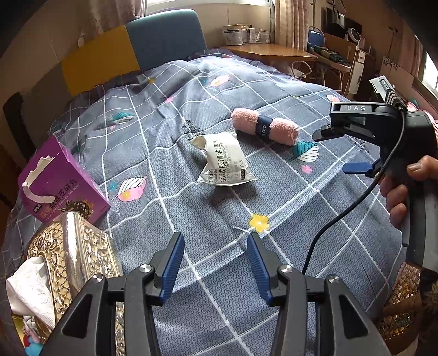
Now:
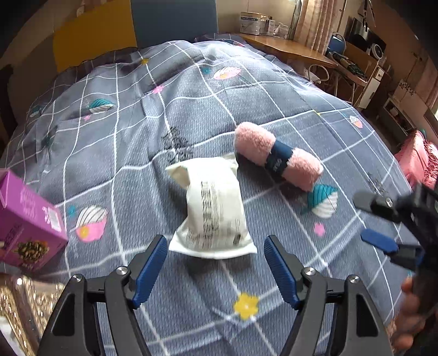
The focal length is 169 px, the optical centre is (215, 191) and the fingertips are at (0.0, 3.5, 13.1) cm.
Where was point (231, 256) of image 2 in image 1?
[240, 185]
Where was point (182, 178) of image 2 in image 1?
[200, 142]
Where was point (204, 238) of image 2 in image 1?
[220, 173]
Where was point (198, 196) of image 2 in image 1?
[212, 147]
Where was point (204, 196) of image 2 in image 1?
[216, 147]
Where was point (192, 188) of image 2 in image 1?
[208, 145]
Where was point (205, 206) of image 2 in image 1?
[218, 153]
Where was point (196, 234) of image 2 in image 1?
[214, 169]
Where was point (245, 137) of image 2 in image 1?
[238, 116]
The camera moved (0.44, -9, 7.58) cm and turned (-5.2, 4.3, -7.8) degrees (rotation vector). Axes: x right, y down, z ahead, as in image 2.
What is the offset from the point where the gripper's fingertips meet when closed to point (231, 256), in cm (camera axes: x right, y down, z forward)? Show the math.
Same point in image 1: (240, 185)
Lens distortion: small
With the camera's turn undone = (240, 185) rotated by (5.2, -4.3, 7.8) degrees = (229, 172)
Parallax in y = 172 - 256 = -84 px
Pixels from centre = 172 - 191 = -19 px
Depth = (focal length * move down - pixels from centre * move ahead) / parallax = (169 * (-9) - (-19) * 7.58) / (-84) = (-1521 - (-144.02)) / (-84) = -1376.98 / (-84) = 16.4 cm
Right of the camera: about 1.7 cm
Down from the camera: about 6.7 cm
Offset = (right, down, depth) - fingertips = (1.7, 6.7, 16.4) - (0.0, 3.5, 13.1) = (1.7, 3.2, 3.3) cm
Is that point where the fingertips would close? no
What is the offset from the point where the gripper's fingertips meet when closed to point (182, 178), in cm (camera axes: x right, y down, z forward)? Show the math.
Same point in image 1: (200, 142)
Lens distortion: small
With the camera's turn undone = (200, 142) rotated by (5.2, -4.3, 7.8) degrees = (195, 122)
Parallax in y = 122 - 178 = -56 px
Pixels from centre = 122 - 191 = -69 px
Depth = (focal length * move down - pixels from centre * move ahead) / parallax = (169 * (-9) - (-69) * 7.58) / (-56) = (-1521 - (-523.02)) / (-56) = -997.98 / (-56) = 17.8 cm
Right of the camera = (x - centre x) * depth / focal length = (182 - 215) * 17.8 / 169 = -3.5 cm
Down from the camera = (y - centre y) * depth / focal length = (178 - 191) * 17.8 / 169 = -1.4 cm
Offset = (right, down, depth) - fingertips = (-3.5, -1.4, 17.8) - (0.0, 3.5, 13.1) = (-3.5, -4.9, 4.7) cm
Is that point where the fingertips would close? no
